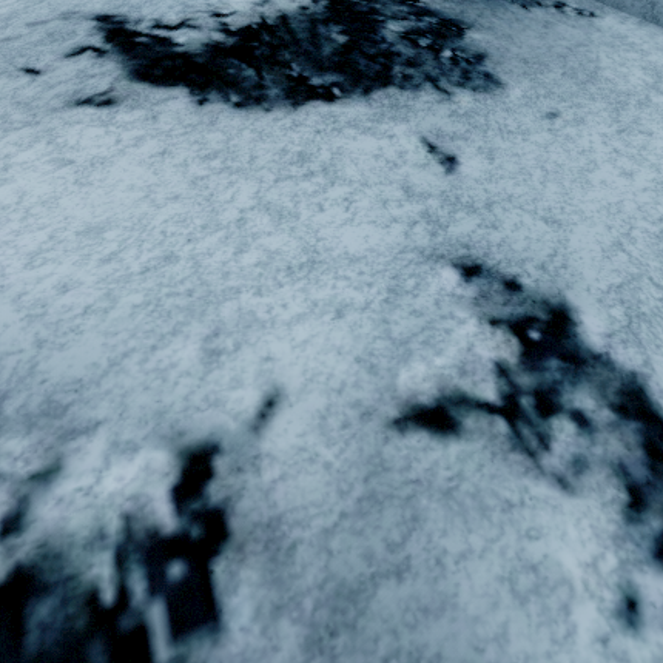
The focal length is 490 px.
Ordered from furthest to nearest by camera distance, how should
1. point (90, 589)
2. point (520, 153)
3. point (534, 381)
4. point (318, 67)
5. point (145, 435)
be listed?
1. point (318, 67)
2. point (520, 153)
3. point (534, 381)
4. point (145, 435)
5. point (90, 589)

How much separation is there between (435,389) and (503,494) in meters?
0.16

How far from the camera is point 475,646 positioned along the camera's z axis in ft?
1.84

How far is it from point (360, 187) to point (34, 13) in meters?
1.40

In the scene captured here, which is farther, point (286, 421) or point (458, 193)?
point (458, 193)

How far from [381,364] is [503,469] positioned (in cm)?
22

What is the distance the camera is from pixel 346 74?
1342 mm

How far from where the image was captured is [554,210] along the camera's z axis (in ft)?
3.51

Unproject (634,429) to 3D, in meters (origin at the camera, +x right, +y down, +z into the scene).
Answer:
(0.44, 0.14, 0.74)

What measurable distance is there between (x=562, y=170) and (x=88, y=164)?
3.64ft

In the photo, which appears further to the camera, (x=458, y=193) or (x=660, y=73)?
(x=660, y=73)

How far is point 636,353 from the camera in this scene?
83cm

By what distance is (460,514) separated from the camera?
0.64 m

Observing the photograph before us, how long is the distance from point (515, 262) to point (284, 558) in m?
0.66

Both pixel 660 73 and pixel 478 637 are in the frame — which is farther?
pixel 660 73

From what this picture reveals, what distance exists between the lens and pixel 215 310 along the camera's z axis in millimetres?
801

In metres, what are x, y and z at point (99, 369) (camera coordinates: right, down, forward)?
(-0.33, 0.05, 0.72)

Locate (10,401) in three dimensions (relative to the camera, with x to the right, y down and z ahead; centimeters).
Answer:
(-43, 9, 68)

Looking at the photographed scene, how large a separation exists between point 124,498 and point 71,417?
0.47 feet

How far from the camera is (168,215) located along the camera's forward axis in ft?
3.11

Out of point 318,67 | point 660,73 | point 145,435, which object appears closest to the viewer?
point 145,435

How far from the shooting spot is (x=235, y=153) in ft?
3.55

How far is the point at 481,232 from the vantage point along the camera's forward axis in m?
0.99
